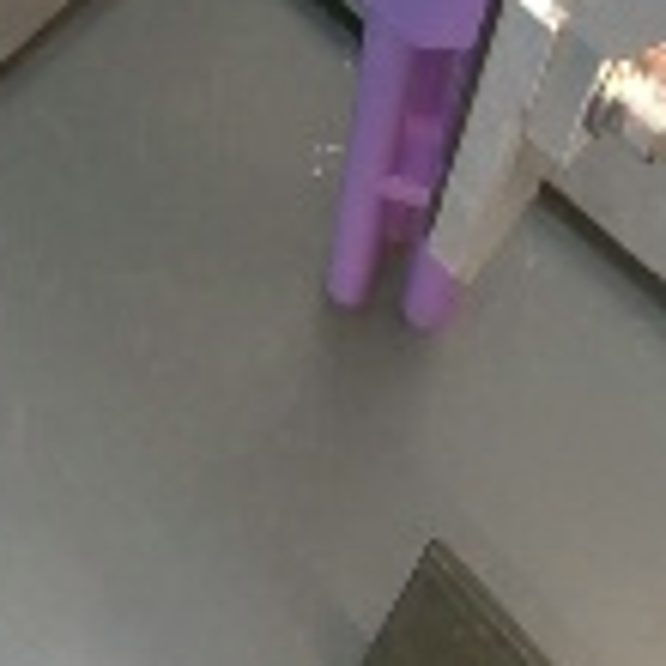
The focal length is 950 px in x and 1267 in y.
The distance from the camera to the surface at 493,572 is 30 centimeters.
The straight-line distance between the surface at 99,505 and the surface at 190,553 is 3 centimeters.
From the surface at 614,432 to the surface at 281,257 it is 12 centimeters.
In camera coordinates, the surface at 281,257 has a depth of 34 centimeters.
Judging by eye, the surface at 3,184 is 33 centimeters from the camera.
